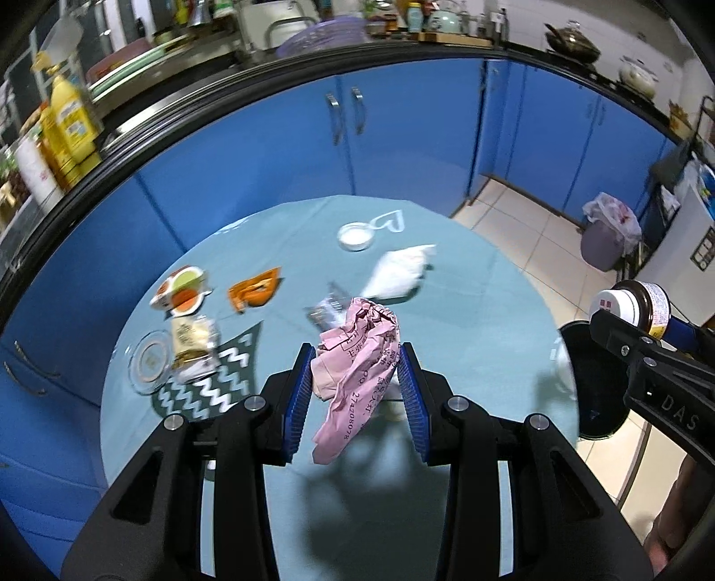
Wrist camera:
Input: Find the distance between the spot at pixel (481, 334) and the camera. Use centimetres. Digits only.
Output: 23.9
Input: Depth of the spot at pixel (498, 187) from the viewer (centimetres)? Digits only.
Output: 133.5
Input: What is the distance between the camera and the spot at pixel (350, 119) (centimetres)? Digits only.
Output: 47.2
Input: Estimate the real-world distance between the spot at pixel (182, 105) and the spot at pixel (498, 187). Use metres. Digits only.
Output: 1.520
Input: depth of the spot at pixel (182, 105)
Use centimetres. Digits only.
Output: 27.2
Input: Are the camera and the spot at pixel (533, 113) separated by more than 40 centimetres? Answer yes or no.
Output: Yes
